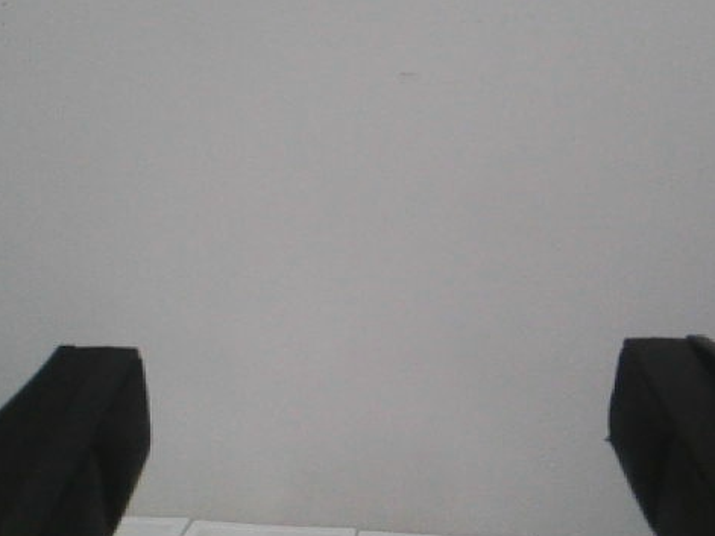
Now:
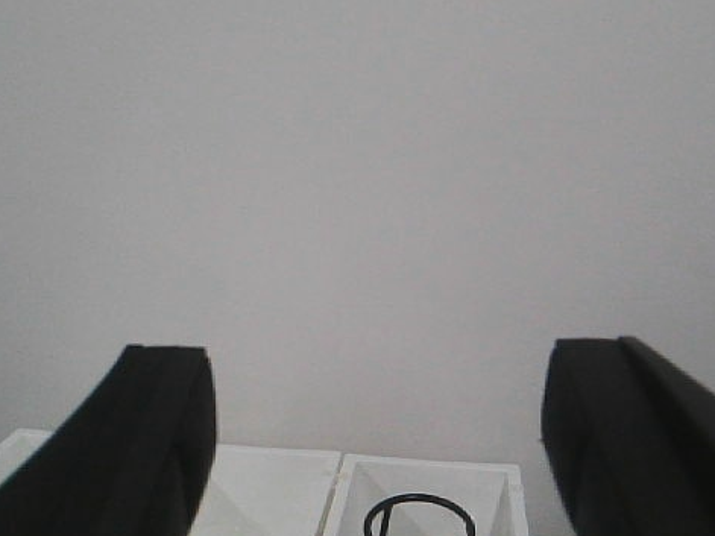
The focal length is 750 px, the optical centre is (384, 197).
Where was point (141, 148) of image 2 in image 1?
[158, 231]
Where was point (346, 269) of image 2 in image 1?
[356, 344]
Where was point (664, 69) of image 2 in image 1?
[652, 145]
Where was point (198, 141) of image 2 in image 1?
[212, 224]
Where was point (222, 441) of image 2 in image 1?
[234, 520]
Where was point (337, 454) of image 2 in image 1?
[352, 532]
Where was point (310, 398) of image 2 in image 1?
[323, 475]
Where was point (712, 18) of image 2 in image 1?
[694, 97]
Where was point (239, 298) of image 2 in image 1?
[252, 375]
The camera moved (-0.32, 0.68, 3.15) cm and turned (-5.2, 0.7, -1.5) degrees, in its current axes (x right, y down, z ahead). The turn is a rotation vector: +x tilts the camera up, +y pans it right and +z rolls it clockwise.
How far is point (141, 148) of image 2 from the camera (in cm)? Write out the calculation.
Match in image 1: (158, 231)
Lens distortion: small
With the camera's turn undone = (158, 231) rotated by (5.2, -0.7, 1.5) degrees = (148, 157)
Shift in y = 157 - 148 = 9 px, too small to triangulate
Estimated depth ≈ 70.5 cm
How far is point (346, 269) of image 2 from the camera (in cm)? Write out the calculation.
Match in image 1: (356, 344)
Lens distortion: small
With the camera's turn undone = (356, 344) rotated by (5.2, -0.7, 1.5) degrees = (344, 274)
Shift in y = 274 - 269 = 5 px, too small to triangulate
Estimated depth ≈ 70.1 cm
